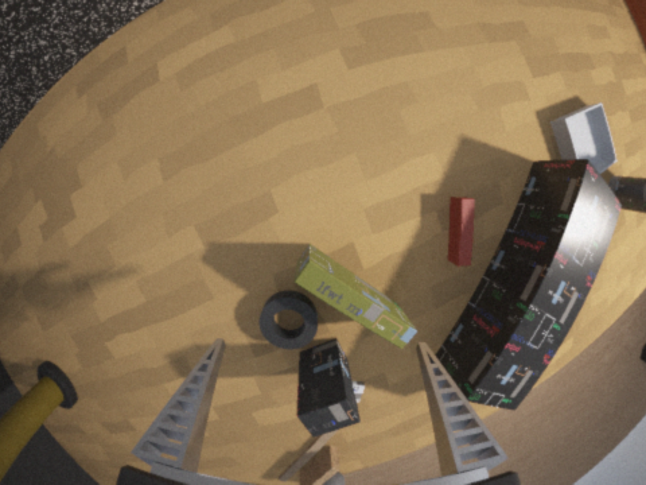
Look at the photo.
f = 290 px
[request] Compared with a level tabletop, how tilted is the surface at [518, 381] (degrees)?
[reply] 0
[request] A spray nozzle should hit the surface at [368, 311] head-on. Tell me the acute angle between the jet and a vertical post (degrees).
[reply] 1
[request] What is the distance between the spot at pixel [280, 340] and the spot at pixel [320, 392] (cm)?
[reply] 7.2
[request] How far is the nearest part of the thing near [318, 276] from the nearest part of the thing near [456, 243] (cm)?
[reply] 6.9
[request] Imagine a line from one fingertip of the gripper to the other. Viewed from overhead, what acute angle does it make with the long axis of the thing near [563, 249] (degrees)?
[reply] 65
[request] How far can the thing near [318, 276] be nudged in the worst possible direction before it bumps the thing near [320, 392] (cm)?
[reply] 4.6
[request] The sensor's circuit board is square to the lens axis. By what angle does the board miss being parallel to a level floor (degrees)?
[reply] 12
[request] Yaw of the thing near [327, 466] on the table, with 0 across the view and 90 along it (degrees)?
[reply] 59
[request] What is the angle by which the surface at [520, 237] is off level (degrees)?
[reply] 90
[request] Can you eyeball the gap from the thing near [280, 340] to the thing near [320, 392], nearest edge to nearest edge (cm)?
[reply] 1.5
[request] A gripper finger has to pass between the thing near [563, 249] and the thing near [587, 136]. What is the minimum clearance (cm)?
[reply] 1.2
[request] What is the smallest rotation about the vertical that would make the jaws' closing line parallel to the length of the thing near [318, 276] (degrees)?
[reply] 35
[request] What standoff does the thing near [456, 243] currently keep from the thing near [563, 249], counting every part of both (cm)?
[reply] 3.9
